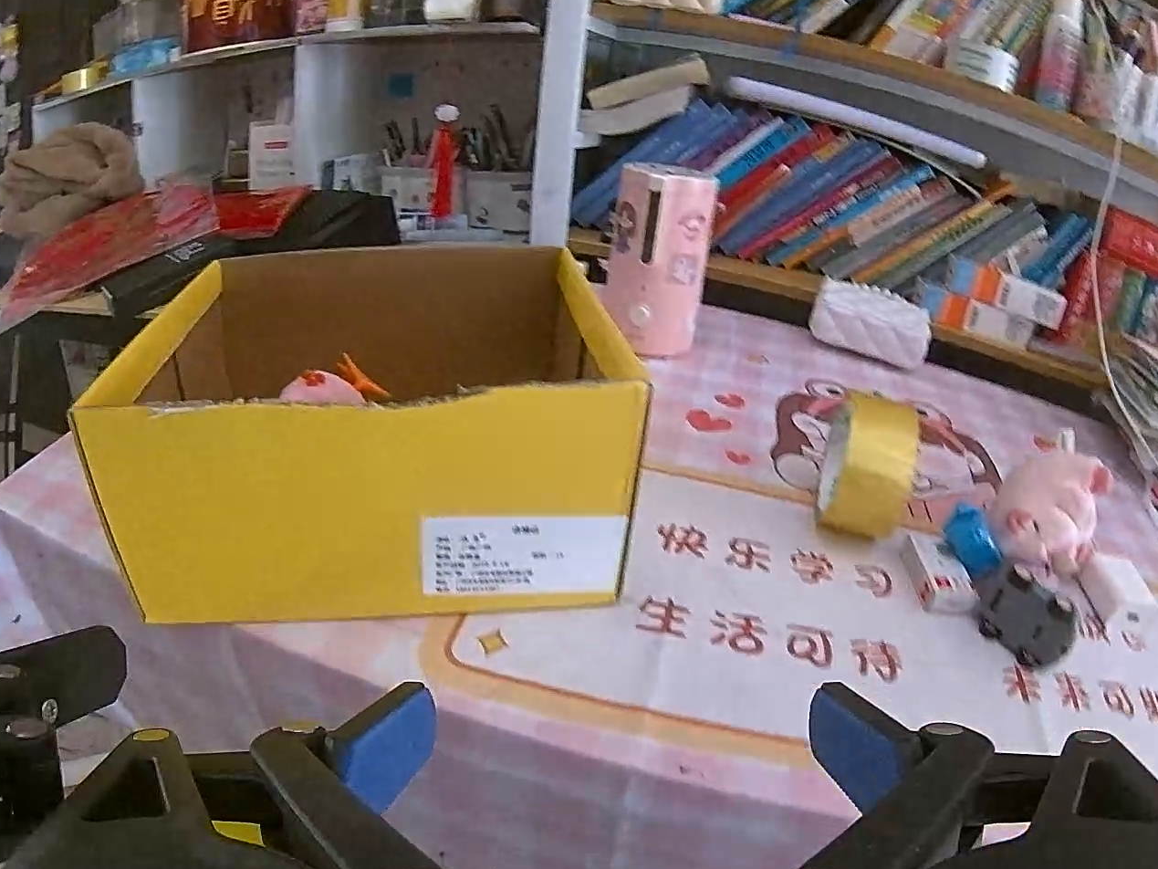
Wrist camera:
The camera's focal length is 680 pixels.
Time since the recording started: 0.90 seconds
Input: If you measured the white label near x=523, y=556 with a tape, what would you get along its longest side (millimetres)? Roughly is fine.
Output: 88 mm
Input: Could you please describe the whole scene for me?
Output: A robot gripper faces a table covered with a pink and white printed cloth, which holds a yellow cardboard box, a roll of yellow tape, a pink cylinder and a group of small items including a pink pig toy. Behind the table are shelves filled with books and assorted household items.
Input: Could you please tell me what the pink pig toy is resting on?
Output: The table with the printed tablecloth
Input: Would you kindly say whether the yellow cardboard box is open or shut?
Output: It is open
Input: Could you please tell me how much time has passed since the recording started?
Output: 0.90 seconds have passed since the recording started.
